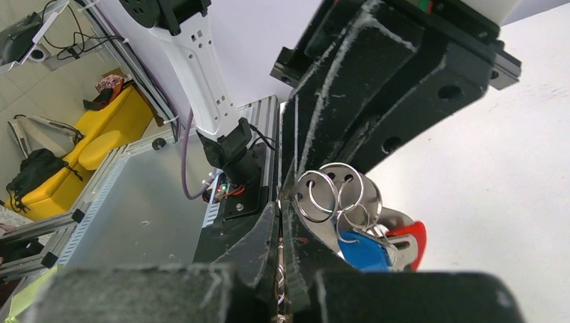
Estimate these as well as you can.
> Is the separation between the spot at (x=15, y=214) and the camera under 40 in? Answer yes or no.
No
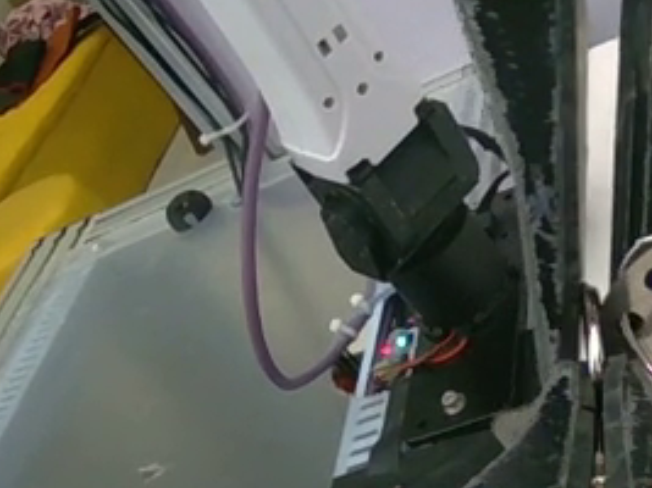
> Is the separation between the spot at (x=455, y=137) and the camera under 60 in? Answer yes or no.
Yes
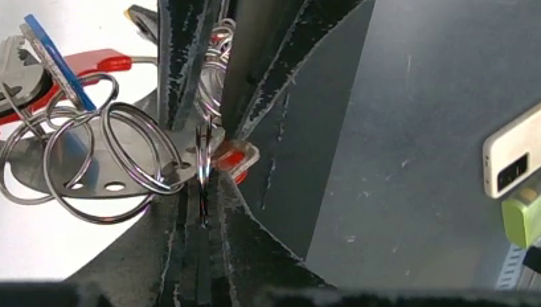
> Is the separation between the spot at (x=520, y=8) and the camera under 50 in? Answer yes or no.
Yes
